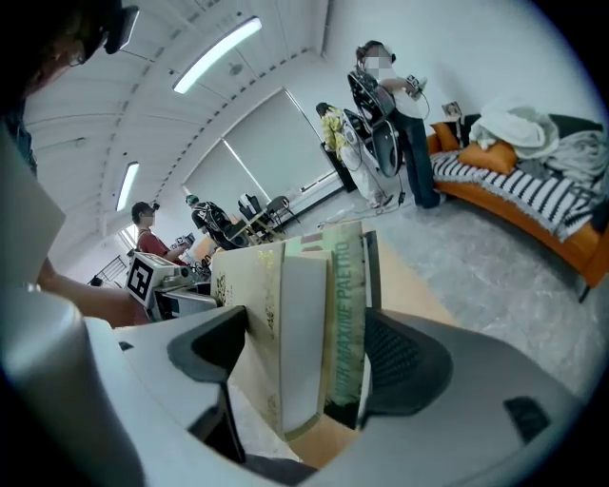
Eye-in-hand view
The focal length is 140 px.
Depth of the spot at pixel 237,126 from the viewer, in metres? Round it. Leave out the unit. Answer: 2.46
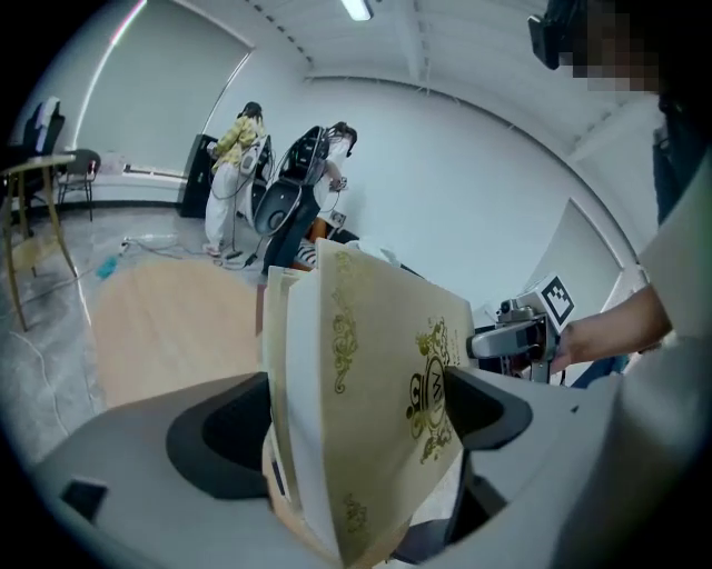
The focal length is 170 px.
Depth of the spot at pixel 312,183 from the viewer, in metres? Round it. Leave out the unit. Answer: 1.08
